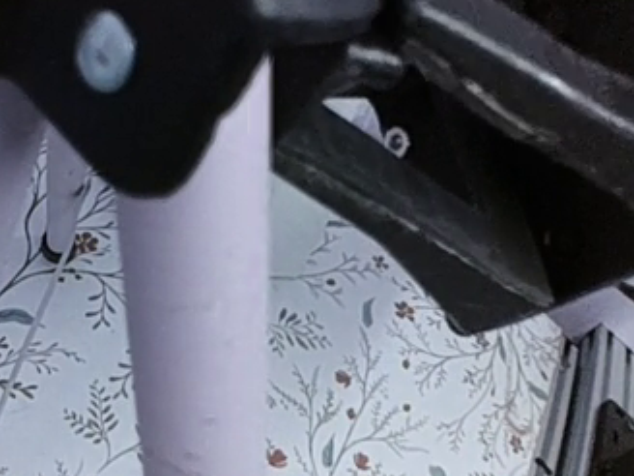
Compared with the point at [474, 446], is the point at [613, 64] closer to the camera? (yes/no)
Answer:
Yes
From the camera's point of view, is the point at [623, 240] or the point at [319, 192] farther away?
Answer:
The point at [623, 240]
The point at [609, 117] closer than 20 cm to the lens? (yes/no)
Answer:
Yes
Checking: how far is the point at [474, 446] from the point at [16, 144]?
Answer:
Approximately 41.4 cm
